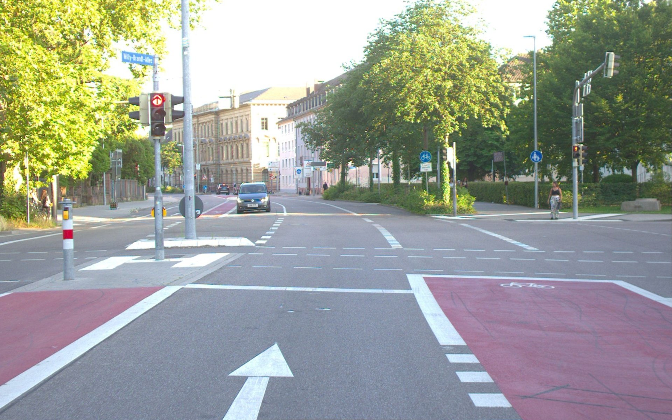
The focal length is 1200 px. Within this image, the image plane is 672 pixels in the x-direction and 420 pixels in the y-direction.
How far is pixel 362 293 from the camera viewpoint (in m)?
16.5

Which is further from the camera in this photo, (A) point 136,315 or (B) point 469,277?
(B) point 469,277

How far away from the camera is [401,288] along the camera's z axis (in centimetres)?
1741

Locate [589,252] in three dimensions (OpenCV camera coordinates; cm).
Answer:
(592, 108, 2771)

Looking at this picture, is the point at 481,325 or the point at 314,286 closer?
the point at 481,325

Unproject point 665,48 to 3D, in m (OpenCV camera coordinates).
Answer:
(15.93, -7.51, 57.63)

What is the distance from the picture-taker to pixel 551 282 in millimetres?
19134

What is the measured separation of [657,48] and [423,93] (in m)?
12.0

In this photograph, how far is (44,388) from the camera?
8833 millimetres

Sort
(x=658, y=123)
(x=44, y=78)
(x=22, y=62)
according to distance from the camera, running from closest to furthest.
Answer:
(x=22, y=62), (x=44, y=78), (x=658, y=123)

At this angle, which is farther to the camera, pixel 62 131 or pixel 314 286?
pixel 62 131

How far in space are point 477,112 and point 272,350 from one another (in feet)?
145

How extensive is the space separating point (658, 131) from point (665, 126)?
1.31 meters

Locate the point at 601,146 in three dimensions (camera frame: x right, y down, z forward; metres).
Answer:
(13.25, -2.90, 59.38)

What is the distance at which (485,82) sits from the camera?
53.6m

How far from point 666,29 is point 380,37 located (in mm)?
14512

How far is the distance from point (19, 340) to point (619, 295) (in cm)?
909

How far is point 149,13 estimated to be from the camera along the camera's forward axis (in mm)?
51072

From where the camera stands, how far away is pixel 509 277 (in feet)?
64.4

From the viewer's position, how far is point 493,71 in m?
55.1

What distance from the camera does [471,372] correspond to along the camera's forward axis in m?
9.74

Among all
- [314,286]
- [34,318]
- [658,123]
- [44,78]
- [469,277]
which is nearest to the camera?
[34,318]

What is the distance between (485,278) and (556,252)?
8.47 m
